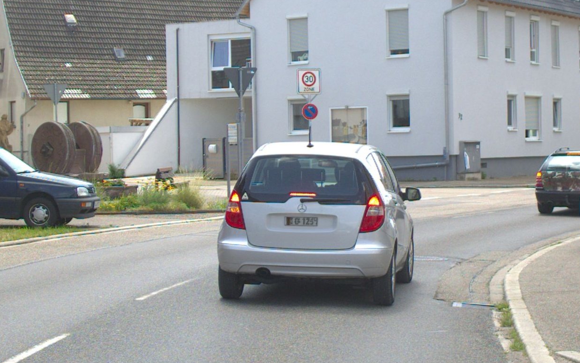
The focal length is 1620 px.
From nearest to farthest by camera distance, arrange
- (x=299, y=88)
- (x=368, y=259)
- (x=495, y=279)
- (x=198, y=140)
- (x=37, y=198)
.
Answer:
(x=368, y=259) → (x=495, y=279) → (x=37, y=198) → (x=299, y=88) → (x=198, y=140)

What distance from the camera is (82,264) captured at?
20.0 m

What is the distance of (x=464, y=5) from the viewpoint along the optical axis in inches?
2212

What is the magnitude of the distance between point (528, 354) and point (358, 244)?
10.5 feet

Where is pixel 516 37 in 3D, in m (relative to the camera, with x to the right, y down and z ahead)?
(8.37, -5.32, 60.03)

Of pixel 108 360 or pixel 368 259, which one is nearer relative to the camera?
pixel 108 360

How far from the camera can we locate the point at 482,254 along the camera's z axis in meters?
22.8

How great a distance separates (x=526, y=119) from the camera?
61166mm

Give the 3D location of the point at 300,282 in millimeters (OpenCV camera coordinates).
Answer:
(104, 972, 15648)

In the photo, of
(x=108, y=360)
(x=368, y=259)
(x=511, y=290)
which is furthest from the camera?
(x=511, y=290)

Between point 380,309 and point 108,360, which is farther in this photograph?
point 380,309

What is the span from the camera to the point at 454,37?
56453 mm

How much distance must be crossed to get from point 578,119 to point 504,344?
2140 inches

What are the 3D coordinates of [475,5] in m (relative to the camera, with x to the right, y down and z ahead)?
(6.49, -6.13, 56.86)

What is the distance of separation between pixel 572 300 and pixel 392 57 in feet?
139

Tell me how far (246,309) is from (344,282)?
0.99m

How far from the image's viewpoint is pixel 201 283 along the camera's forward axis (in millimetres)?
17670

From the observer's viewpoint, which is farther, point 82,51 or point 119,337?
point 82,51

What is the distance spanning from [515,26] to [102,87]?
24496 millimetres

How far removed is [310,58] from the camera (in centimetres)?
6034

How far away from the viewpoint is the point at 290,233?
49.8ft

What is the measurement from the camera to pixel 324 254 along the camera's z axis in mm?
15312

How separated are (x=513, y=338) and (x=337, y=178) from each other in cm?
259
